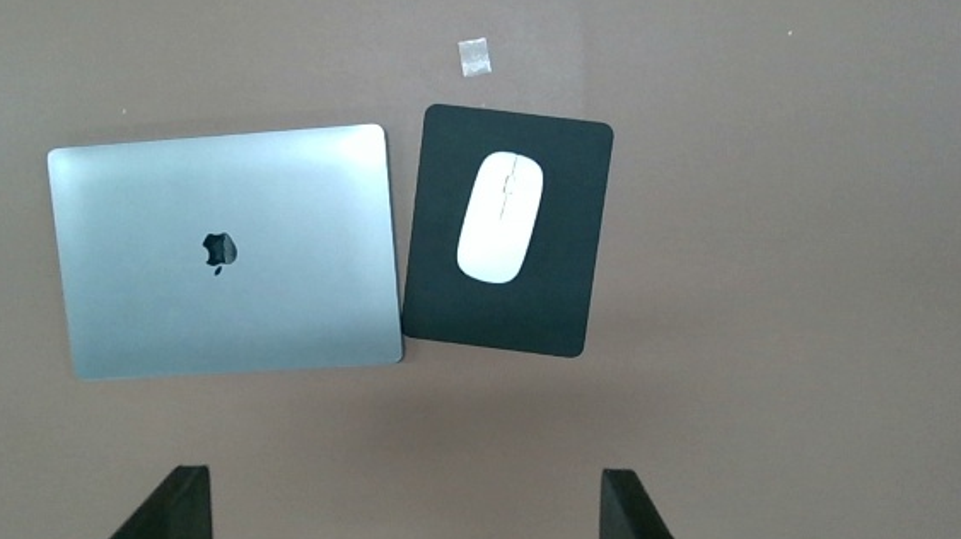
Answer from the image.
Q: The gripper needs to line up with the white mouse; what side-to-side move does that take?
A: Right 5.3 cm
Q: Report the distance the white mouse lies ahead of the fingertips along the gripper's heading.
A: 41.2 cm
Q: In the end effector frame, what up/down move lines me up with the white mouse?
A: Up 3.6 cm
